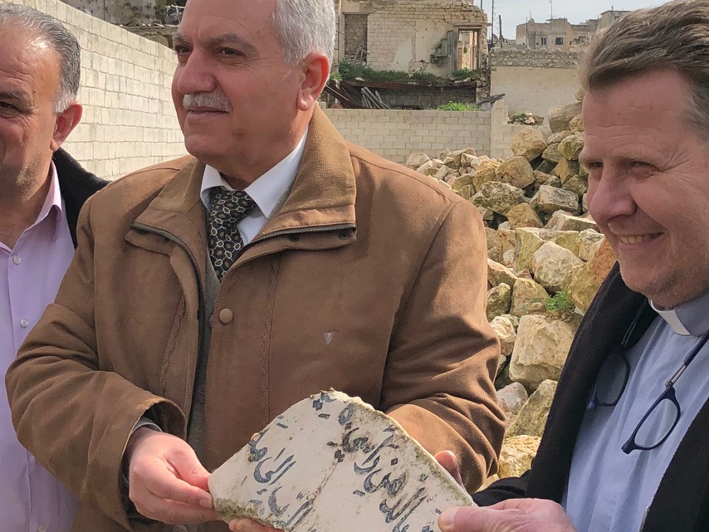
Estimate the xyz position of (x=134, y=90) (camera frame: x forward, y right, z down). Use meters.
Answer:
(13.32, -2.95, -2.40)

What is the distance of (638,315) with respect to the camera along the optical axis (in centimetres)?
173

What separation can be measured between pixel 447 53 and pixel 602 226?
35.1 metres

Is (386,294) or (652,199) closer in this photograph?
(652,199)

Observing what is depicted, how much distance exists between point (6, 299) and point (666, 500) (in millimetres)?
1705

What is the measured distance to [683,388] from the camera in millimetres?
1527

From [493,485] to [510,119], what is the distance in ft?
72.1

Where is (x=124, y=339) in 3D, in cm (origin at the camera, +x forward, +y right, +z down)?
(210, -47, 15)

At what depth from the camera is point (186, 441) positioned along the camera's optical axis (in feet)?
6.43

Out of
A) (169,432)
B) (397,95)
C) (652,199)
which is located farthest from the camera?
(397,95)

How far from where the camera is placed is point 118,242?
2.17 m

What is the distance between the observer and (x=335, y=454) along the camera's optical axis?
5.46 ft

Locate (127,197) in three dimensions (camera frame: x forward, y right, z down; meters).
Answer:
(2.25, -0.51, -0.16)

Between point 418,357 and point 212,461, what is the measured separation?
0.46 metres

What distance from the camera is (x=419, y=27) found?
118ft

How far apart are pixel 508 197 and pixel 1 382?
7.92 meters

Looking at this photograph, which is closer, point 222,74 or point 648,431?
point 648,431

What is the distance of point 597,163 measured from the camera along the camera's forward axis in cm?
162

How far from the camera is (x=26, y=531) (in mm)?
2298

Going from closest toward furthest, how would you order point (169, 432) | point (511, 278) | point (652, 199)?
point (652, 199) → point (169, 432) → point (511, 278)

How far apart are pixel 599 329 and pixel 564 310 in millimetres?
4636

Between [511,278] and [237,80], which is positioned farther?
[511,278]

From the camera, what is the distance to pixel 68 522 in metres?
2.33
